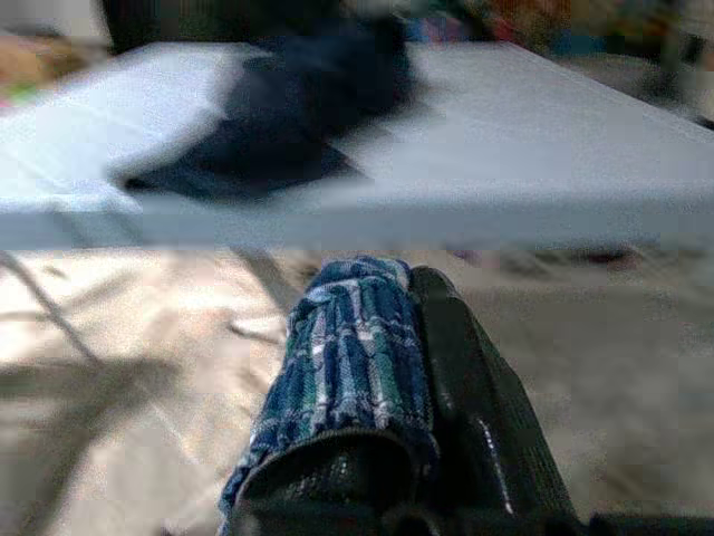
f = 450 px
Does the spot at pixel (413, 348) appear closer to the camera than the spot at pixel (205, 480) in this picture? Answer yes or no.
Yes.
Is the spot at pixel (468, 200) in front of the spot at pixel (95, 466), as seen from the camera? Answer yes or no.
Yes.
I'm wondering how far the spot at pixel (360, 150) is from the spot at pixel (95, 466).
93.3 centimetres.
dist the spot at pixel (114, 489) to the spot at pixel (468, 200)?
93.6 centimetres.
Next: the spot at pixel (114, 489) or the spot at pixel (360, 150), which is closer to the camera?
The spot at pixel (360, 150).
